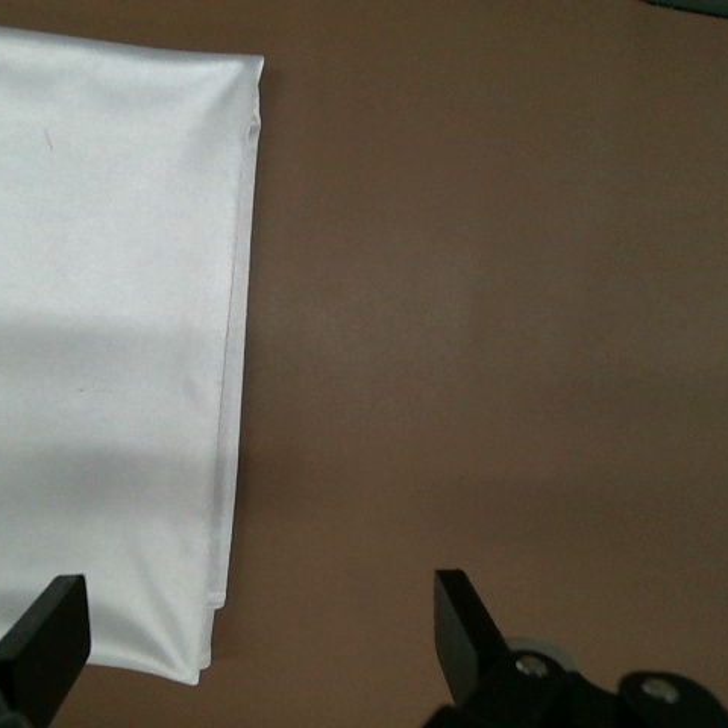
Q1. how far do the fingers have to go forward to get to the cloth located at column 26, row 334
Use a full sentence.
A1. The forward distance from the fingertips along the tool axis to the cloth located at column 26, row 334 is 17.0 centimeters.

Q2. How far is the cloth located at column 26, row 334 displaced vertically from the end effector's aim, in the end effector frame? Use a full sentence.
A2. The vertical component of the cloth located at column 26, row 334's offset from the gripper axis, in the wrist image, is 5.8 centimeters up.

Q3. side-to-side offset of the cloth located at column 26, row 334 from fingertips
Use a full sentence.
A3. Compared with the fingertips, the cloth located at column 26, row 334 sits off to the side by 14.1 centimeters left.

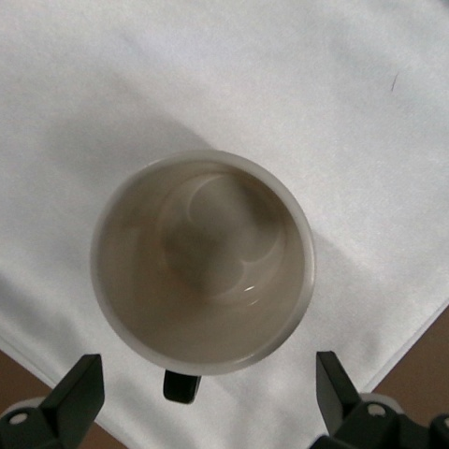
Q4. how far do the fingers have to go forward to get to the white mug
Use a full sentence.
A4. The forward distance from the fingertips along the tool axis to the white mug is 7.2 centimeters.

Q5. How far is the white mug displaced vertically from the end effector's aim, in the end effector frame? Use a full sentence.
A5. The vertical component of the white mug's offset from the gripper axis, in the wrist image, is 3.0 centimeters up.

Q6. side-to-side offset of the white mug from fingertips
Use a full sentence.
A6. Compared with the fingertips, the white mug sits off to the side by 0.9 centimeters left.

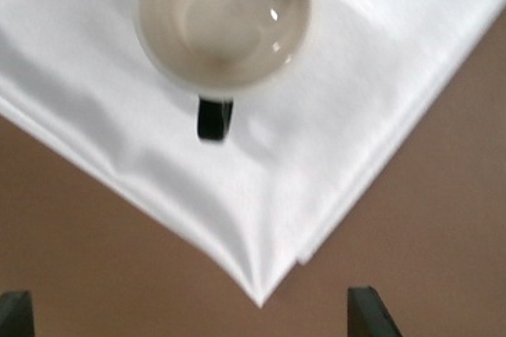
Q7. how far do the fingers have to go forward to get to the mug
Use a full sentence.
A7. The forward distance from the fingertips along the tool axis to the mug is 19.8 centimeters.

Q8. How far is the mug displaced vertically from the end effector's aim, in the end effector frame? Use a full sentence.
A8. The vertical component of the mug's offset from the gripper axis, in the wrist image, is 10.2 centimeters up.

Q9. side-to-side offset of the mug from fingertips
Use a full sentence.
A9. Compared with the fingertips, the mug sits off to the side by 1.3 centimeters right.

